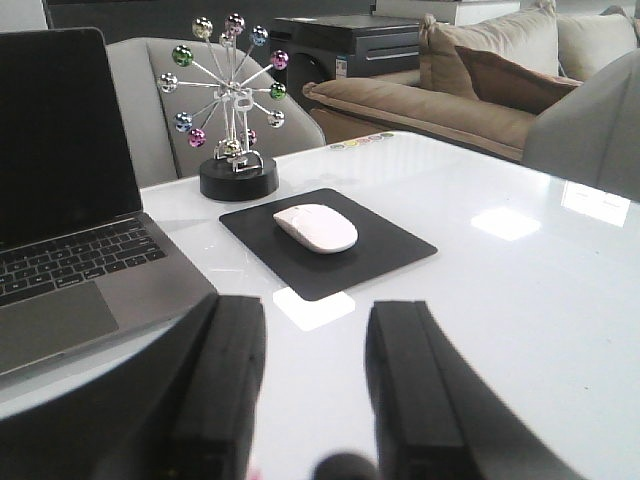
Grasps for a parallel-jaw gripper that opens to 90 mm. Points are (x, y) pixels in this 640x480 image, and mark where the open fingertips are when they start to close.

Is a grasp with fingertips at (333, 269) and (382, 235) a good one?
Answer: No

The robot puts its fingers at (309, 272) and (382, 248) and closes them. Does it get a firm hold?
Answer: No

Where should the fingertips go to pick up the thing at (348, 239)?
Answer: [[294, 257], [365, 236]]

